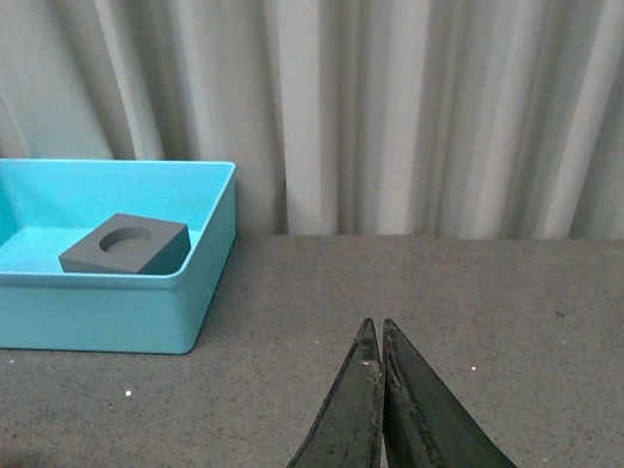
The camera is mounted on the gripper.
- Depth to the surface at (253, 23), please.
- 54.1 cm
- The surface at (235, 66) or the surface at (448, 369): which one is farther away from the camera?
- the surface at (235, 66)
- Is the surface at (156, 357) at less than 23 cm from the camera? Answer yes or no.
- no
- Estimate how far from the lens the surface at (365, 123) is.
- 60.1 cm
